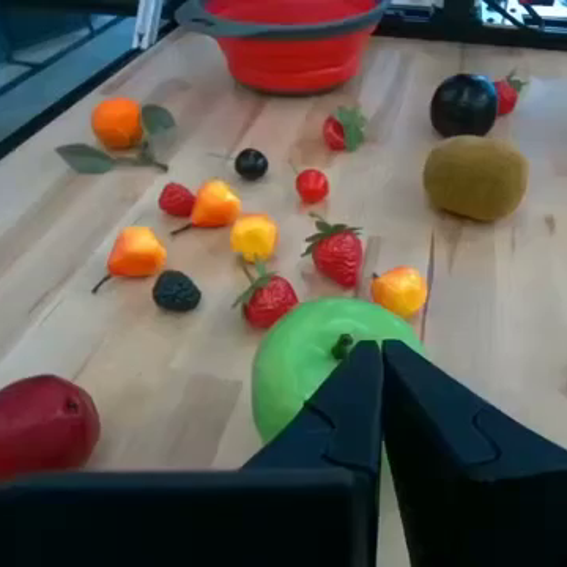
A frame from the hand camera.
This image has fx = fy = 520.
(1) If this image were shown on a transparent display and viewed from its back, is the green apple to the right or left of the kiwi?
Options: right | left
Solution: right
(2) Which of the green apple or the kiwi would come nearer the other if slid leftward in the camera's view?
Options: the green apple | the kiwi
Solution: the kiwi
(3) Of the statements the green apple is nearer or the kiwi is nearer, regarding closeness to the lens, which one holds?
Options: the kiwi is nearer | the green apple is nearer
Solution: the green apple is nearer
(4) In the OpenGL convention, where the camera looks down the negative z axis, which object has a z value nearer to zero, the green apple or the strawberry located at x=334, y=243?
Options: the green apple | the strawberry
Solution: the green apple
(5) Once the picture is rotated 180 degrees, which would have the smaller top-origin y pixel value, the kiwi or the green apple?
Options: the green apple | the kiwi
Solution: the green apple
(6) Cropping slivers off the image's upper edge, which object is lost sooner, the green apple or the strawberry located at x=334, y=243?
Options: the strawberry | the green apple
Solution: the strawberry
